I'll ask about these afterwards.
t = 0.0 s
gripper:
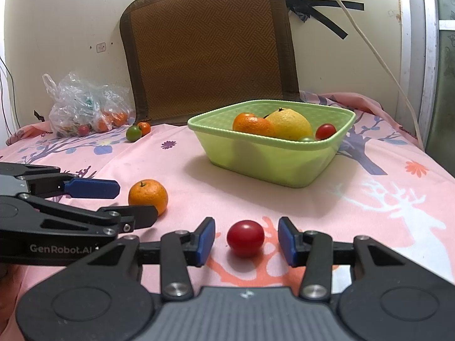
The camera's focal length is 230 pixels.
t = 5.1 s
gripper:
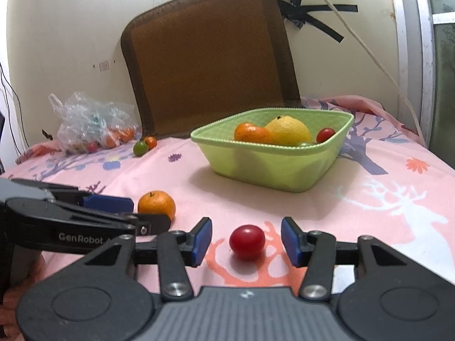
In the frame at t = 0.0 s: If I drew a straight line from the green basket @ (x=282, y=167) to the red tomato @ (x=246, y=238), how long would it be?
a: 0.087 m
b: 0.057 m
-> a: 0.087 m
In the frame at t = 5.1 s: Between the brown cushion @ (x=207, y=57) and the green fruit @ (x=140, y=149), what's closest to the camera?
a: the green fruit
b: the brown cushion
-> a: the green fruit
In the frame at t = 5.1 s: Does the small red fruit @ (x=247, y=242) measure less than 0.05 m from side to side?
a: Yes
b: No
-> a: Yes
